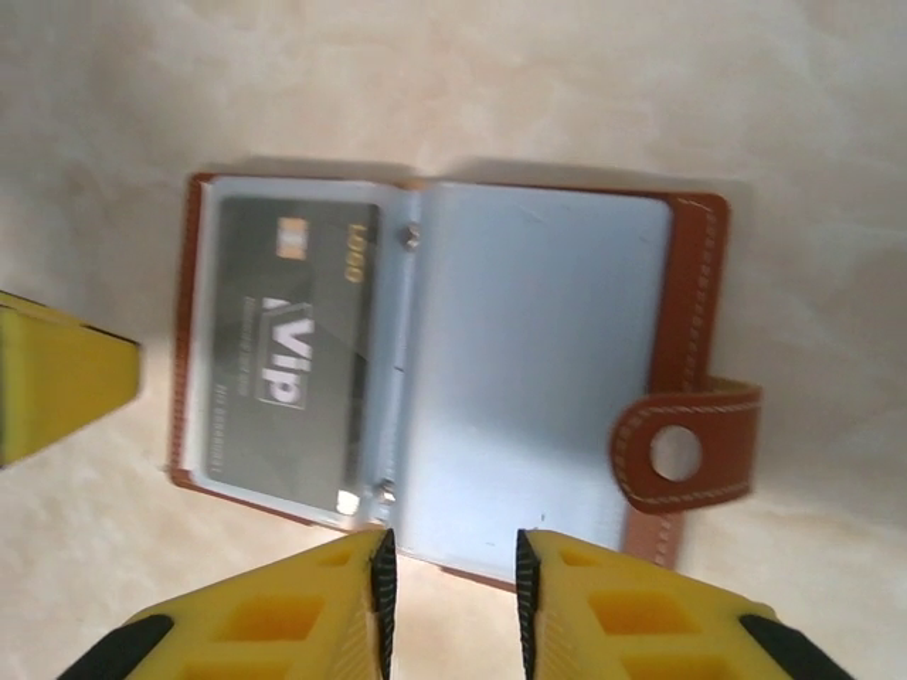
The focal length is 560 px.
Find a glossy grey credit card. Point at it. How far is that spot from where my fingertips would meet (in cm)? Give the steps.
Where the fingertips would meet: pixel (457, 556), depth ~ 9.3 cm
Glossy grey credit card: pixel (294, 275), depth ~ 15.7 cm
Forward = object depth - fingertip depth = 15.7 - 9.3 = 6.4 cm
Right of the fingertips ~ -4.5 cm
Down from the fingertips ~ -5.5 cm
Straight-line distance = sqrt(forward**2 + right**2 + down**2) = sqrt(6.4**2 + (-4.5)**2 + (-5.5)**2) = 9.6 cm
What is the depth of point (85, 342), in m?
0.137
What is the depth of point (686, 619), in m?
0.065
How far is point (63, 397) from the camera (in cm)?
13.2
